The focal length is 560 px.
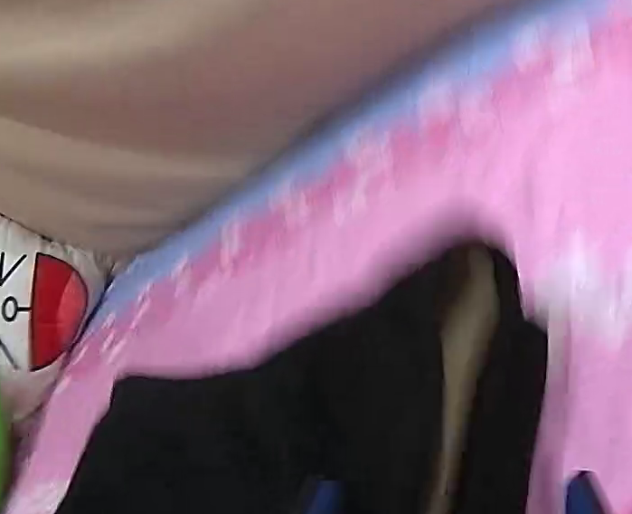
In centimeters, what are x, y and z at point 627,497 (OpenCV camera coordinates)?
(8.7, 6.7, 13.0)

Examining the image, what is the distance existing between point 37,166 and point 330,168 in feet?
1.491

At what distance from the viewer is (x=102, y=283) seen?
3.067ft

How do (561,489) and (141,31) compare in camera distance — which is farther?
(141,31)

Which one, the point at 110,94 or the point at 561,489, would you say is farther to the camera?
the point at 110,94

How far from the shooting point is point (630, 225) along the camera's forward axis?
8.05 inches

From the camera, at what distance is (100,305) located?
93.7cm

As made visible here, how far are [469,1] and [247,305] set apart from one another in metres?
0.337

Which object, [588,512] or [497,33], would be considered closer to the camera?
[588,512]

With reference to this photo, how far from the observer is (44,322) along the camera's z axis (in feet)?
2.797

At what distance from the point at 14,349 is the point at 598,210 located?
87.6 centimetres

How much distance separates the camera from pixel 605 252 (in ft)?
0.670

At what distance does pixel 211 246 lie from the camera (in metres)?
0.651

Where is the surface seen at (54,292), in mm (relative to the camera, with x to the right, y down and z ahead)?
(-442, 41, 868)

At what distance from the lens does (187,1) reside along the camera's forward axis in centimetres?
47.4

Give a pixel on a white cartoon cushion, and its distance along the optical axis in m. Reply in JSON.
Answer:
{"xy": [23, 304], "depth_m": 0.835}

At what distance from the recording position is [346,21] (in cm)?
48.7

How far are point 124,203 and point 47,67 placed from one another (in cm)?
25.3
